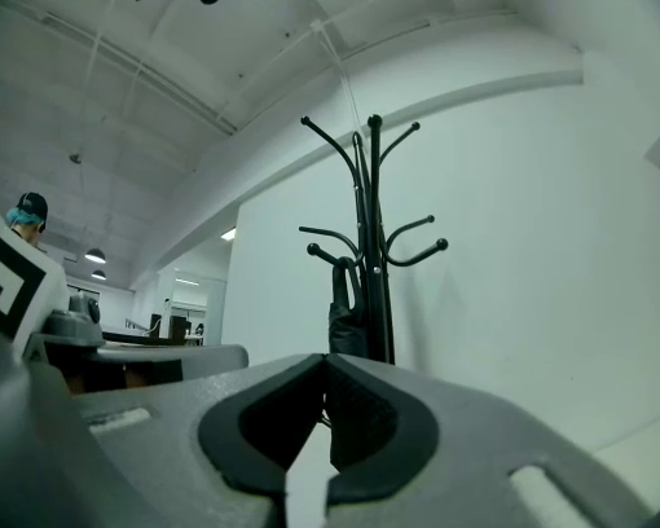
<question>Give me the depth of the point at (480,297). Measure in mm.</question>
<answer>510 millimeters.</answer>
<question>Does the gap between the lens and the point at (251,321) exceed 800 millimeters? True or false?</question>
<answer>True.</answer>
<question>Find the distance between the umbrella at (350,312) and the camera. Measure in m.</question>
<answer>0.312 meters.</answer>
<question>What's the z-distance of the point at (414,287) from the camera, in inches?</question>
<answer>24.7 inches.</answer>
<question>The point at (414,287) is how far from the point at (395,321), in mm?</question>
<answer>130 millimeters.</answer>
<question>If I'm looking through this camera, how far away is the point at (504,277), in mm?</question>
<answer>484 millimeters.</answer>
